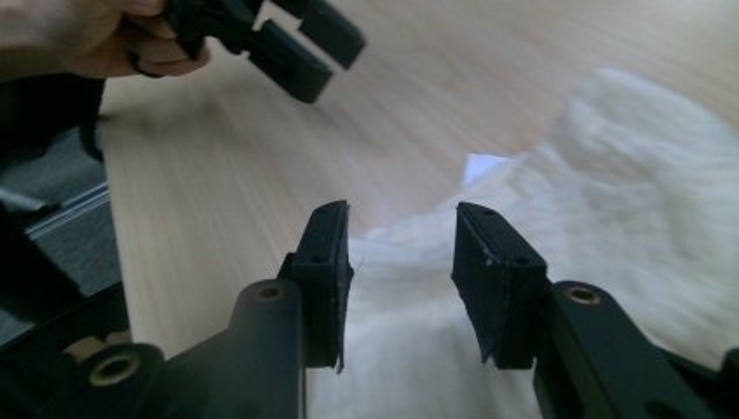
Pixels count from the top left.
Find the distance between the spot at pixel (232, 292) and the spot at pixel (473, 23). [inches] Approximately 11.0 in
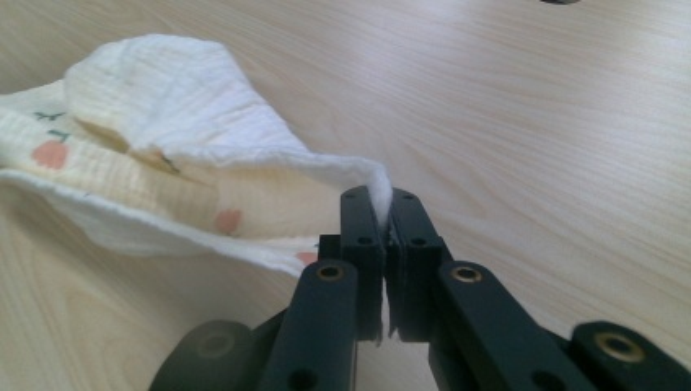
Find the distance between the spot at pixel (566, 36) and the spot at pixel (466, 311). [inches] Approximately 12.5 in
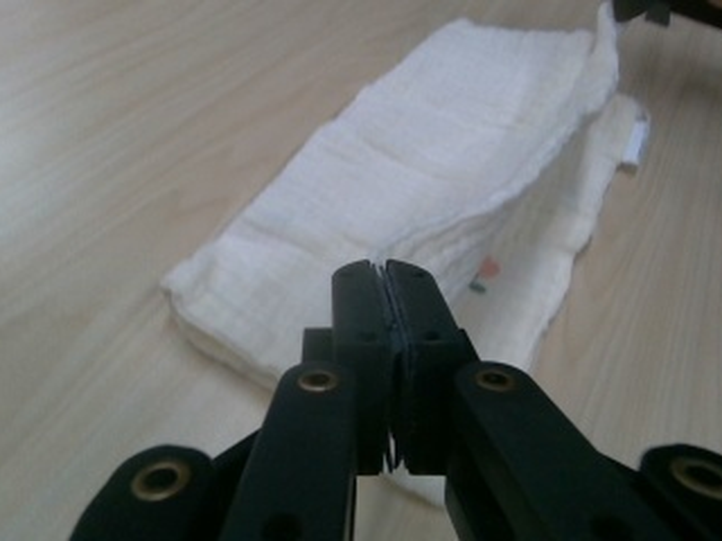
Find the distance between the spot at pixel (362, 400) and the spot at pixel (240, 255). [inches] Approximately 5.0 in
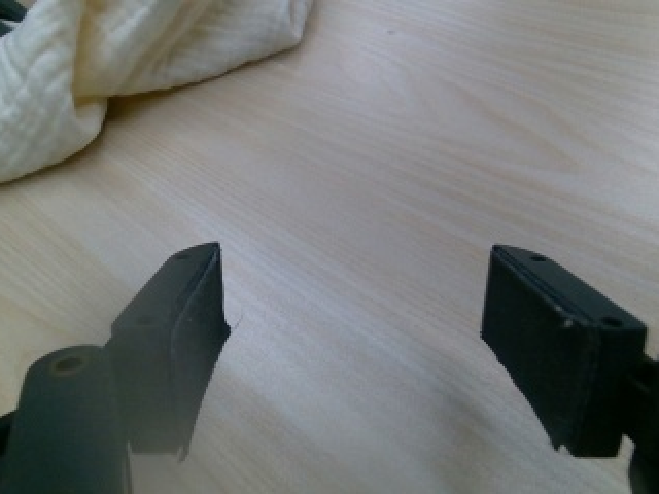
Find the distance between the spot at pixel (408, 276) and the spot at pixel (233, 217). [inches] Approximately 2.6 in
